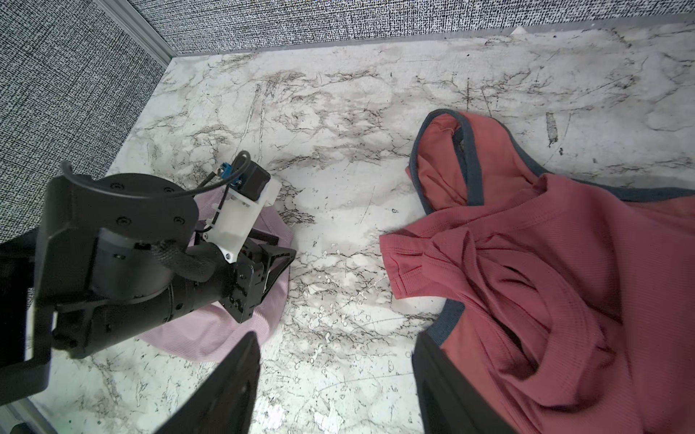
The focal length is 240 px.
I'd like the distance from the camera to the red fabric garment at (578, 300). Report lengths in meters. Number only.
0.177
